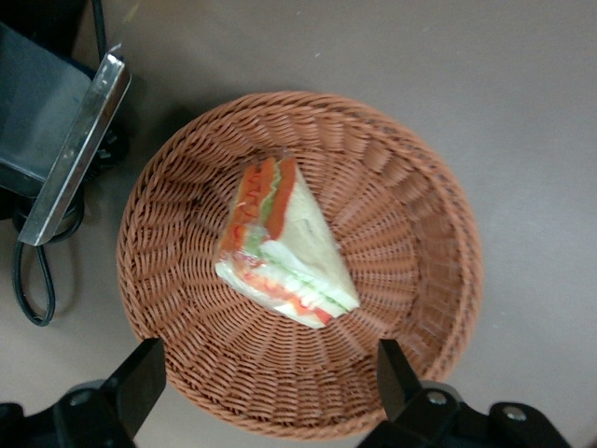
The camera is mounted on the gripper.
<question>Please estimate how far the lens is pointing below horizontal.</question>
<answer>76°.</answer>
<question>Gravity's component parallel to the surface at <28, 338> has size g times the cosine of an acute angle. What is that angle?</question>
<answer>90°.</answer>
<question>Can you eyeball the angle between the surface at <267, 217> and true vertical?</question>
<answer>21°.</answer>
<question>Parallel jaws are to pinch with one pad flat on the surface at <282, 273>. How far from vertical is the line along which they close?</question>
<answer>41°.</answer>
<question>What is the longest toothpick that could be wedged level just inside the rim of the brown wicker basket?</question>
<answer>10.7 inches.</answer>
